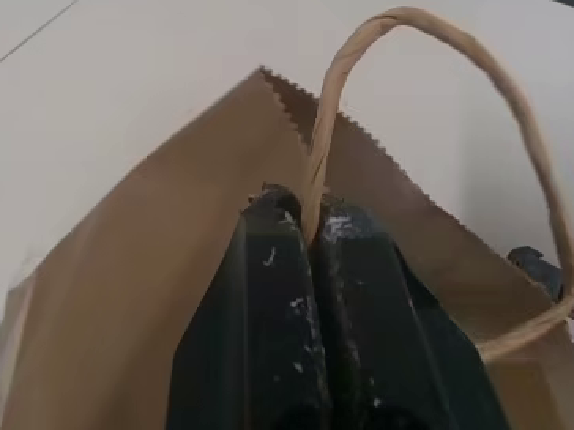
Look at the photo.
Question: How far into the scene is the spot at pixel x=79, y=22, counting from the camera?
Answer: 38.5 centimeters

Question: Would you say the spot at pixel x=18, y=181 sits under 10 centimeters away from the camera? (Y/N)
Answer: N

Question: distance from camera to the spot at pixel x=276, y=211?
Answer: 8.4 centimeters

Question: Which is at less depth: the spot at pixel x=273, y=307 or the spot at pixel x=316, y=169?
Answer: the spot at pixel x=273, y=307

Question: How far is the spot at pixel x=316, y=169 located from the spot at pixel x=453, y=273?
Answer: 3.5 centimeters

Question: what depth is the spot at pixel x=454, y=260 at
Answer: 11.2 centimeters

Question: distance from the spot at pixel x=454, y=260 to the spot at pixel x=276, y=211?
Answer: 4.3 centimeters

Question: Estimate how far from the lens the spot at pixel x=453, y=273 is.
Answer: 11.1 centimeters

